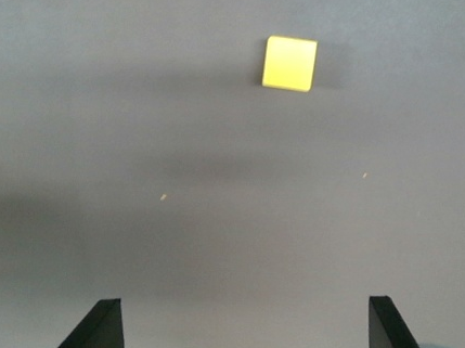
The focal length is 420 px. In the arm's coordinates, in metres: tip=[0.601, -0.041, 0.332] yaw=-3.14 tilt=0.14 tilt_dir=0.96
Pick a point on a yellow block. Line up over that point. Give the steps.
Yellow block: pixel (289, 62)
Spot straight below the gripper: (285, 137)
Error right in the picture: about 0.007 m
Error up in the picture: about 0.086 m
Picture right, in the arm's axes = (cos(yaw), sin(yaw)) = (cos(-3.14), sin(-3.14)) = (-1.000, -0.002)
Picture up, in the arm's axes = (-sin(yaw), cos(yaw)) = (0.002, -1.000)
Move = error right * picture right + error up * picture up = 0.007 * (-1.000, -0.002) + 0.086 * (0.002, -1.000) = (-0.007, -0.086) m
New position = tip + move = (0.601, -0.041) + (-0.007, -0.086) = (0.594, -0.127) m
Length of the move = sqrt((-0.007)^2 + (-0.086)^2) = 0.086 m
Lined up already (within 0.02 m)? 0.086 >= 0.02, so no
